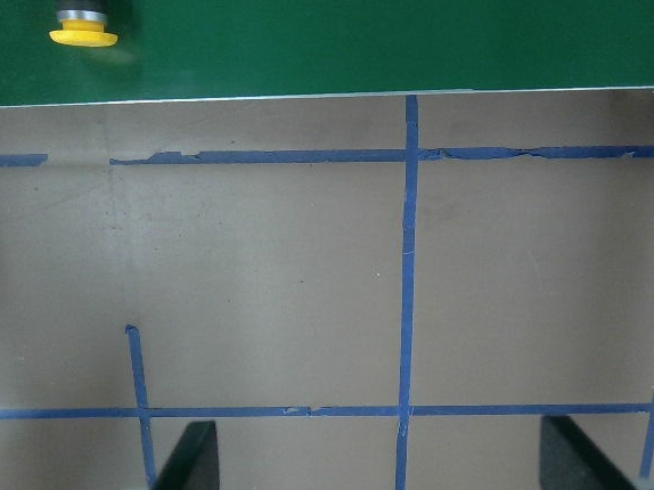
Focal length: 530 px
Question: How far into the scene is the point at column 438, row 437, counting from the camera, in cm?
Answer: That's 50.9 cm.

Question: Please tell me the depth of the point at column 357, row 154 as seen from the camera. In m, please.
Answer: It's about 0.436 m away.

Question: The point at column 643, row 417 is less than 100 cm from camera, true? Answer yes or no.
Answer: Yes.

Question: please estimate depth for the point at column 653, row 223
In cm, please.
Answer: It's 44.8 cm away.

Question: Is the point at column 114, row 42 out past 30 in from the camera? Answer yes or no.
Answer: No.

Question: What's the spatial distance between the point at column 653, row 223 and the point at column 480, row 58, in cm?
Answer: About 23.1 cm.

